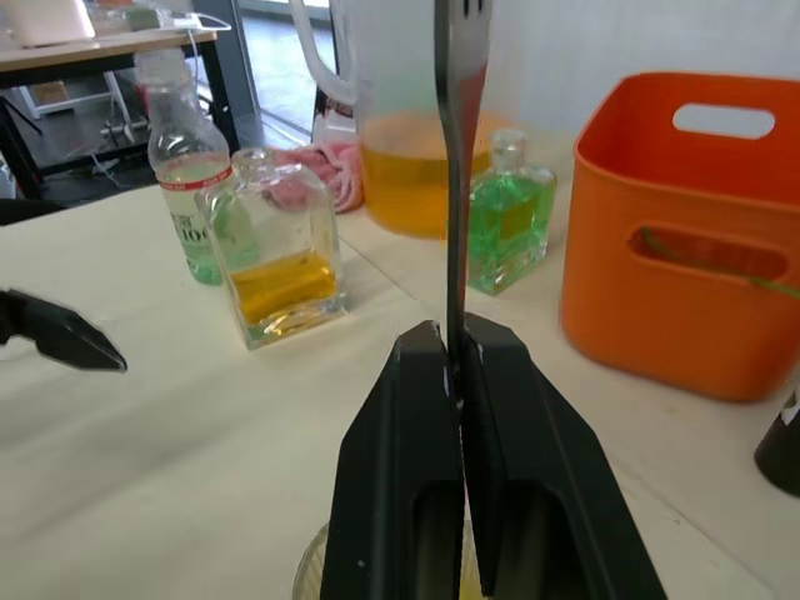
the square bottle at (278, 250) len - 14 centimeters
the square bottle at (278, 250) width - 9 centimeters
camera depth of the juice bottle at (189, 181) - 41 centimeters
